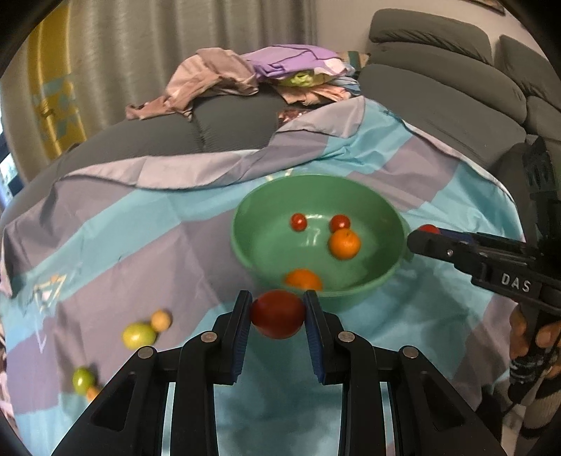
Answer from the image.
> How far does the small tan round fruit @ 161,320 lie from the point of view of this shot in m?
The depth is 0.22 metres.
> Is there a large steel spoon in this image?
Nope.
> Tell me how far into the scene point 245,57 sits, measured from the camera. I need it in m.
Estimated at 0.47 metres.
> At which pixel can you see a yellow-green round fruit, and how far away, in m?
139,336, 0.20 metres
